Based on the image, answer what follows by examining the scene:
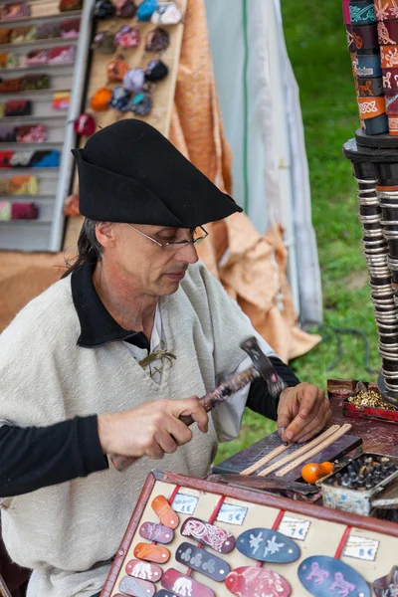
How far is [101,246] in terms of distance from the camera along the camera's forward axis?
213cm

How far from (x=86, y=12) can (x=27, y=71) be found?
662mm

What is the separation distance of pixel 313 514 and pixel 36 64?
3921 mm

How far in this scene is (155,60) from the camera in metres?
4.28

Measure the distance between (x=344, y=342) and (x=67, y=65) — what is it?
238 cm

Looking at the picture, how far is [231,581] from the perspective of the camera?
154 cm

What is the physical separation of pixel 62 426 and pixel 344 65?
10231mm

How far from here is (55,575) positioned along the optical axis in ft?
6.88

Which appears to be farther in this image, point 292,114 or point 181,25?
point 292,114

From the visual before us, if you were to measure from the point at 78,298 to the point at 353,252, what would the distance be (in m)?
5.10

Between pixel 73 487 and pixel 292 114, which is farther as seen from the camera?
pixel 292 114

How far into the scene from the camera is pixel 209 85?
4336 millimetres

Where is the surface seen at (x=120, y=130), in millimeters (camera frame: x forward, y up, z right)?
(2023, 395, -184)

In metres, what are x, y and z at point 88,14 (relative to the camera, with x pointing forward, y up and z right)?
(4.54, 1.50, -0.59)

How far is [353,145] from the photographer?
2127mm

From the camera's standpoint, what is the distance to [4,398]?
195cm

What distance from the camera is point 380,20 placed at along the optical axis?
1901mm

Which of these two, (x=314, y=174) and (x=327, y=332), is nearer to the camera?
(x=327, y=332)

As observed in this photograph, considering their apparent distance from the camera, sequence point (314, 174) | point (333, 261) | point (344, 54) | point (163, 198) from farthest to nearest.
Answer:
point (344, 54) → point (314, 174) → point (333, 261) → point (163, 198)

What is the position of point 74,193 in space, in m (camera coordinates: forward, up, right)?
(4.56, 0.56, -0.66)

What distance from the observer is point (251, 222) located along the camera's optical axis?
16.0 ft

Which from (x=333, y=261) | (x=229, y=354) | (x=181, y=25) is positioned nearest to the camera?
(x=229, y=354)

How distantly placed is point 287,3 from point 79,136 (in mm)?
9572
